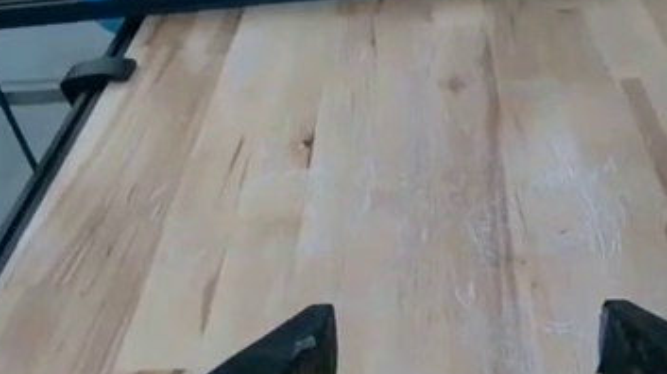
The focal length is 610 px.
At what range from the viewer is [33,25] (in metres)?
0.637

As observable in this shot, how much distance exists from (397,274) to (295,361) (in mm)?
261

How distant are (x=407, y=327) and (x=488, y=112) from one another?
7.26 inches

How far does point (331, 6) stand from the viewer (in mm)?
570

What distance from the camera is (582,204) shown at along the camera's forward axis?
34.7cm

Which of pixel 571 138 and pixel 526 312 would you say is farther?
pixel 571 138

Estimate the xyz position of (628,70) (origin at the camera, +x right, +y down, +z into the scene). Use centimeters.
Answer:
(21.5, -8.5, 43.1)

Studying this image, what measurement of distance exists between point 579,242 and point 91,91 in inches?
16.06

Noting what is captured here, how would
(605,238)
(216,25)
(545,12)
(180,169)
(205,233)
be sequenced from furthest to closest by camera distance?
(216,25) > (545,12) > (180,169) > (205,233) > (605,238)

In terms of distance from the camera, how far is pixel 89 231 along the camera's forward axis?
1.348 ft

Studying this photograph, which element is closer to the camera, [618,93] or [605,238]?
[605,238]

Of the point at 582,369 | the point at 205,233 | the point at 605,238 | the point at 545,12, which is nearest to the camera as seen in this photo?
the point at 582,369

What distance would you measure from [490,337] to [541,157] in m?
0.139

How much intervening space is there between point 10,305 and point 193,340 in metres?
0.122

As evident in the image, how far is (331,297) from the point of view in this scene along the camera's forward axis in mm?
335

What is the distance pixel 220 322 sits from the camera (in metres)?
0.338

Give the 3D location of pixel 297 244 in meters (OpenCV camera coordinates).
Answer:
(-0.020, 0.035, 0.368)

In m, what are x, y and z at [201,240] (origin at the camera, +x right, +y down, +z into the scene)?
(-0.079, 0.034, 0.386)

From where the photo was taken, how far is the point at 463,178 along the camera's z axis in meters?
0.382

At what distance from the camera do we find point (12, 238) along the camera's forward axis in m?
0.420

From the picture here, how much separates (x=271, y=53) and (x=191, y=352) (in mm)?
285

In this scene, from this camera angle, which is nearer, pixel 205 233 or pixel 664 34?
pixel 205 233

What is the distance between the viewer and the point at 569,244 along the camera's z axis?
32.8cm
